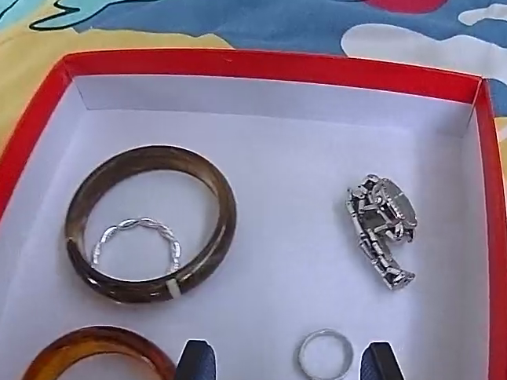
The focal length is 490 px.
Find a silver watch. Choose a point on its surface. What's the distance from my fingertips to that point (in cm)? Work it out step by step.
Where the fingertips would meet: pixel (291, 365), depth ≈ 12.9 cm
Silver watch: pixel (382, 231), depth ≈ 19.1 cm
Forward = object depth - fingertip depth = 19.1 - 12.9 = 6.2 cm
Right of the fingertips ≈ 3.7 cm
Down from the fingertips ≈ -3.7 cm
Distance = √(forward² + right² + down²) = √(6.2² + 3.7² + (-3.7)²) = 8.1 cm
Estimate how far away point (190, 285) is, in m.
0.184
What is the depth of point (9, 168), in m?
0.190
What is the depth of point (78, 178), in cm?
22.1
